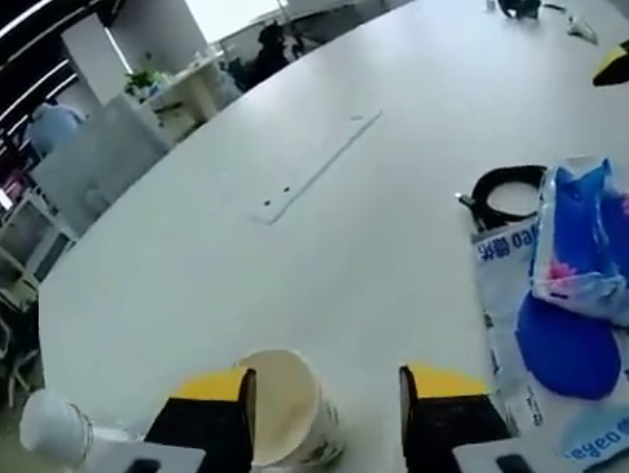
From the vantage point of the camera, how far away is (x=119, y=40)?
15.209ft

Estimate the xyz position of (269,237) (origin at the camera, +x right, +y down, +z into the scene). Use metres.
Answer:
(-0.055, 0.001, 0.401)

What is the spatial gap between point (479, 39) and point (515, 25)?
198mm

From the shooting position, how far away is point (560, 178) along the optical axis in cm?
22.9

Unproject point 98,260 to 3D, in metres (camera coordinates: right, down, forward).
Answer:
(-0.452, 0.051, 0.574)

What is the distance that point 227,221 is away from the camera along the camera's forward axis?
0.465 metres

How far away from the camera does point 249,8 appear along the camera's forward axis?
2894 mm

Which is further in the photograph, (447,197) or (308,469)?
(447,197)

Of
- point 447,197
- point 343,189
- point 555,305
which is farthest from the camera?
point 343,189

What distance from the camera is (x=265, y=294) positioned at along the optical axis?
1.104ft

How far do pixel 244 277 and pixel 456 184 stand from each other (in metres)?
0.262

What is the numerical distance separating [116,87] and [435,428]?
575.9 centimetres

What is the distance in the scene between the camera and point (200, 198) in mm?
555

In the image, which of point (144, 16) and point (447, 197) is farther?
point (144, 16)

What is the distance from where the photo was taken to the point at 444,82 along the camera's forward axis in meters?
0.531

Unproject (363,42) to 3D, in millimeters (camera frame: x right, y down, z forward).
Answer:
(167, -658, 964)

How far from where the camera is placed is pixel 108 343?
0.376 meters

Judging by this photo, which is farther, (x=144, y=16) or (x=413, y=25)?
(x=144, y=16)

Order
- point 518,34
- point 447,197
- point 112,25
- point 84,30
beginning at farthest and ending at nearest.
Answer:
point 112,25, point 84,30, point 518,34, point 447,197

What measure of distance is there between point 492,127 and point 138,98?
3.380m

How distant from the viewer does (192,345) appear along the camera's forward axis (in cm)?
32.2

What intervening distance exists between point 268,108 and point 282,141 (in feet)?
0.776

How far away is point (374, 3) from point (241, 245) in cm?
245.3
